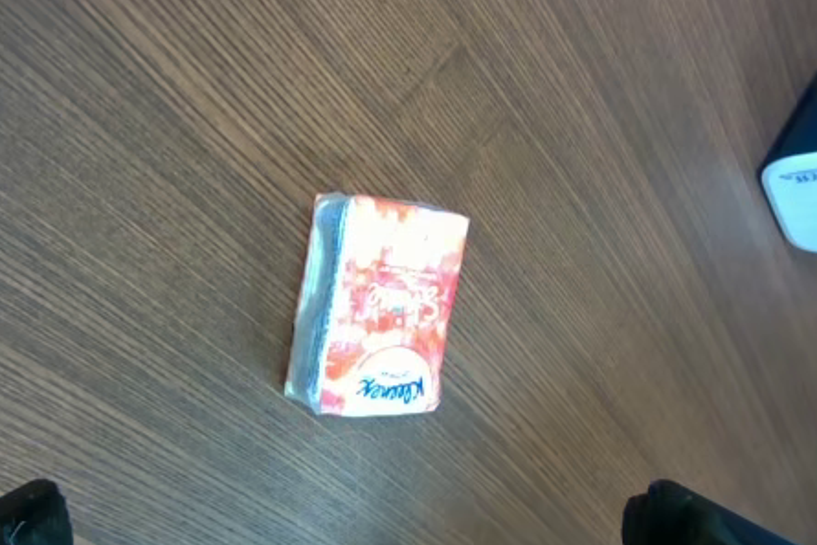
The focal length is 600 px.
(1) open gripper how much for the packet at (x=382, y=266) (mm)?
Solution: 54 mm
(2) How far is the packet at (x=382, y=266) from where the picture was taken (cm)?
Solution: 19.9 cm
